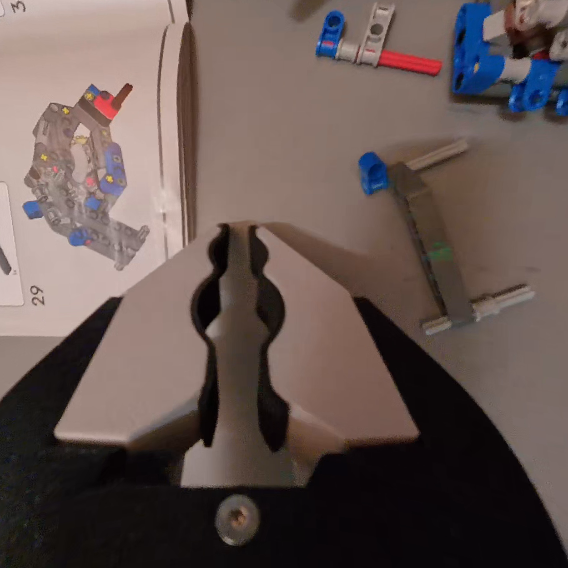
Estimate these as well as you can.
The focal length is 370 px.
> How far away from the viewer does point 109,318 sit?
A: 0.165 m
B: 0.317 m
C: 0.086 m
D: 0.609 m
C
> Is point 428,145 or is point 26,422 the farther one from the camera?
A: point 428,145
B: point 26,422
A
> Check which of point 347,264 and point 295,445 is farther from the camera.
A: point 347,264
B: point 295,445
A
